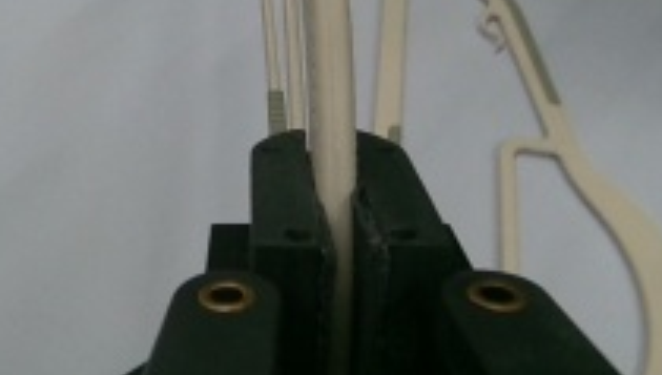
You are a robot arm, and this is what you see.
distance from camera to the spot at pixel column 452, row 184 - 11.9 in
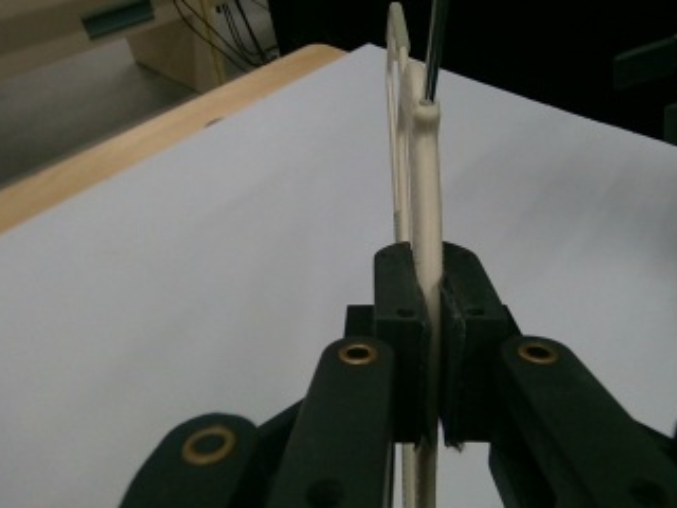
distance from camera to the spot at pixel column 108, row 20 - 53.8 in
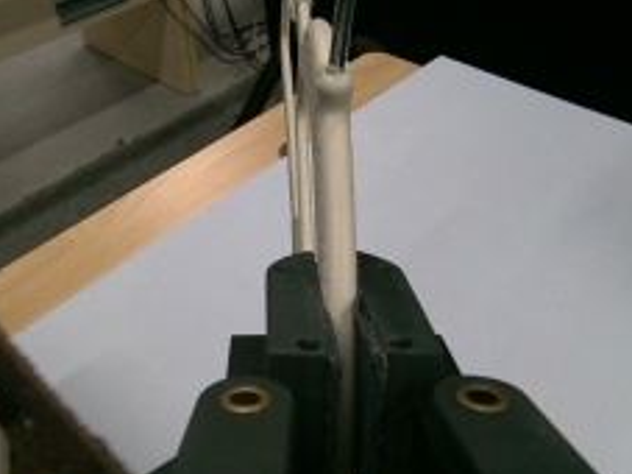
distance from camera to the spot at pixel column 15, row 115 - 70.0 in
